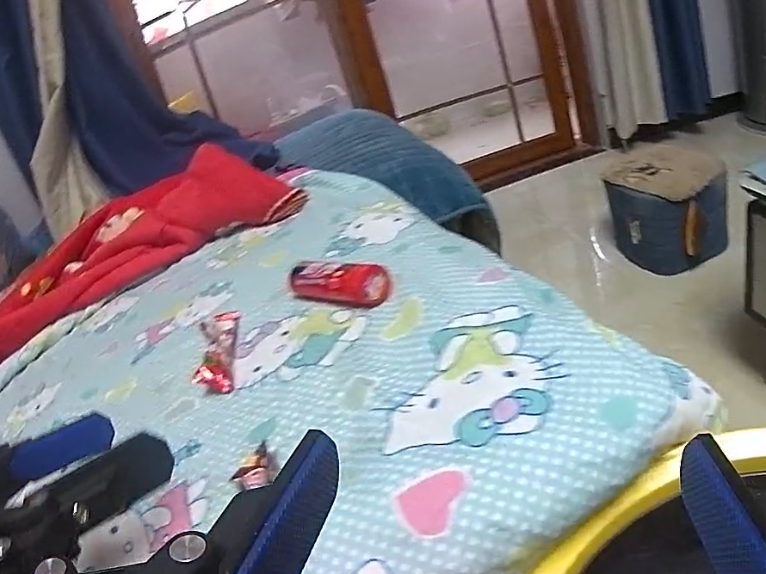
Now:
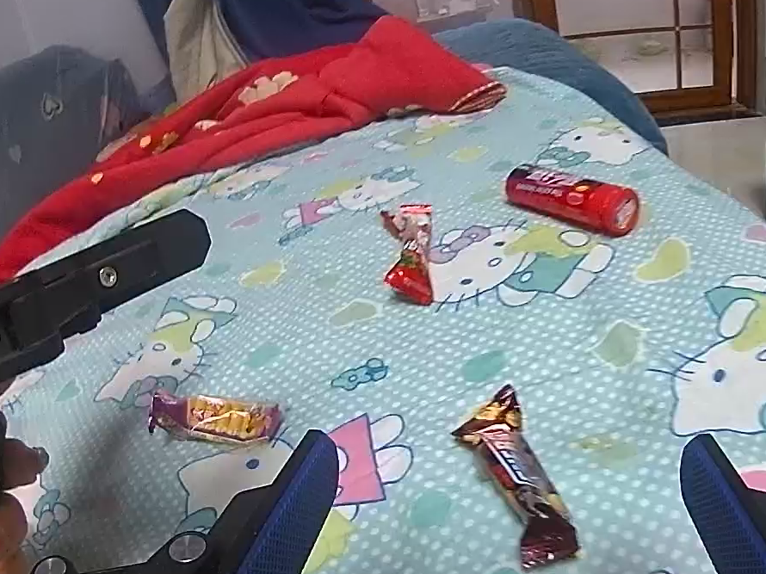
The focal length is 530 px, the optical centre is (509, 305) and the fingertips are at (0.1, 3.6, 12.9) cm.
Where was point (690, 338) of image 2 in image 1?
[415, 378]
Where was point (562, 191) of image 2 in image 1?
[325, 279]
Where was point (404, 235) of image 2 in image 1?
[213, 340]
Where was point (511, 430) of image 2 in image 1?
[264, 471]
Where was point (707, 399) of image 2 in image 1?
[418, 423]
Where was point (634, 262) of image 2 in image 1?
[383, 326]
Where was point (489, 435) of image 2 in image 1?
[250, 477]
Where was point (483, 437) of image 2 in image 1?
[246, 480]
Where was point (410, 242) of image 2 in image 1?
[212, 345]
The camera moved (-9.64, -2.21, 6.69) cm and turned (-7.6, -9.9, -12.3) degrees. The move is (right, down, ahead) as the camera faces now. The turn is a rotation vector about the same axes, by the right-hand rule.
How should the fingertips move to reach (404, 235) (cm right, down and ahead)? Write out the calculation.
Same point in image 1: (213, 340)
Lens distortion: too large to triangulate
Estimated depth ≈ 35.1 cm
Right of the camera ≈ -7.1 cm
Down from the camera ≈ -4.7 cm
From the fingertips = (right, down, depth) - fingertips = (-7.1, -4.7, 35.1) - (0.1, 3.6, 12.9) = (-7.2, -8.3, 22.2) cm
Between the fingers? no
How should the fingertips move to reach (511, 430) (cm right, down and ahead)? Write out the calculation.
Same point in image 1: (264, 471)
Lens distortion: too large to triangulate
Estimated depth ≈ 20.7 cm
Right of the camera = (x - centre x) × depth / focal length = (511 - 509) × 20.7 / 530 = 0.1 cm
Down from the camera = (y - centre y) × depth / focal length = (430 - 305) × 20.7 / 530 = 4.9 cm
From the fingertips = (right, down, depth) - fingertips = (0.1, 4.9, 20.7) - (0.1, 3.6, 12.9) = (0.0, 1.3, 7.8) cm
Between the fingers? no
